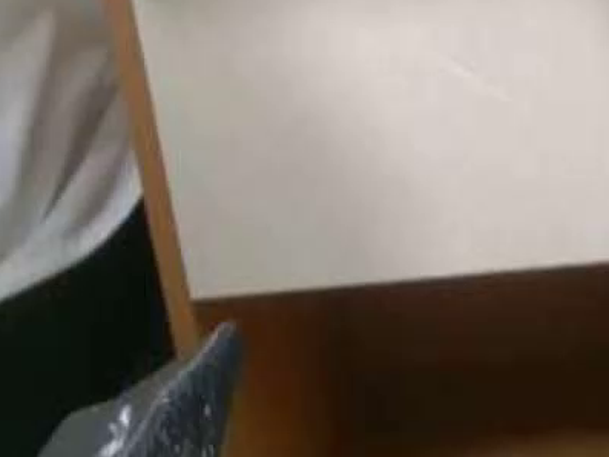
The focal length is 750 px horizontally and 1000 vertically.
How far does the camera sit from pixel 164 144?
1.174 ft

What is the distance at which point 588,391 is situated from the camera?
24.39 inches

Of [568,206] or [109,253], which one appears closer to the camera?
[568,206]

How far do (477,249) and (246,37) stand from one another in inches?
4.86

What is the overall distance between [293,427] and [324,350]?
0.093 meters

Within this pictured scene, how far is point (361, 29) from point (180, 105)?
0.086 meters

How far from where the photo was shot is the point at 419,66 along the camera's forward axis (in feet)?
1.049

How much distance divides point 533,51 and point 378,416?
0.396 metres

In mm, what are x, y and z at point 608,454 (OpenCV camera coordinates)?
(242, 135, 560)

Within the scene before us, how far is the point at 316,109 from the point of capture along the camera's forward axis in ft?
1.102

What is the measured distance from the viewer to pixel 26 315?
42.2 centimetres

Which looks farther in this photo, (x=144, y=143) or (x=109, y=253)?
(x=109, y=253)

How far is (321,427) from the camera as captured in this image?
1.940ft

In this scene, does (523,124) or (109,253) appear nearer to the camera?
(523,124)

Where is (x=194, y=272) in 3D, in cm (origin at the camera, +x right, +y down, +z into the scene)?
(-5.1, 1.7, 37.5)

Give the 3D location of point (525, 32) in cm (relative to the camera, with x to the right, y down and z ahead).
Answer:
(9.2, -6.1, 30.5)

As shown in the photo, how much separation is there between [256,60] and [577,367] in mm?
437

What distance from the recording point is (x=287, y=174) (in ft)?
1.141

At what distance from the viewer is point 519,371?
665 millimetres

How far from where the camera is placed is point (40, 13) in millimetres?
410

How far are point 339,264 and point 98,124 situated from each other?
0.593 ft
